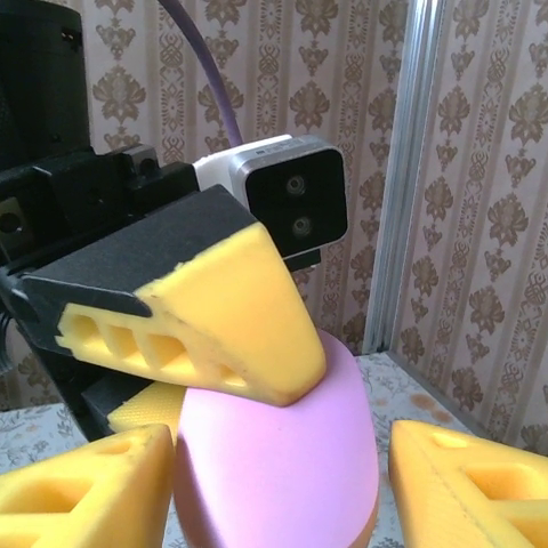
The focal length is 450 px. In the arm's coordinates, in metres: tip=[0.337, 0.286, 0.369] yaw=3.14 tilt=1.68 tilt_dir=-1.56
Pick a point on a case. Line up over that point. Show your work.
Case: at (274, 457)
Spot straight below the gripper: (282, 443)
Error right in the image ≈ -0.002 m
Error up in the image ≈ -0.009 m
Image right, in the arm's axes = (cos(yaw), sin(yaw)) = (cos(3.14), sin(3.14)) = (-1.000, 0.002)
Image up, in the arm's axes = (-sin(yaw), cos(yaw)) = (-0.002, -1.000)
Move = error right * image right + error up * image up = -0.002 * (-1.000, 0.002) + (-0.009) * (-0.002, -1.000) = (0.002, 0.009) m
Goal = tip + move = (0.337, 0.286) + (0.002, 0.009) = (0.339, 0.295) m
Distance to move = sqrt(0.002^2 + 0.009^2) = 0.009 m
Lined up before moving (within 0.02 m)? 0.009 < 0.02, so yes
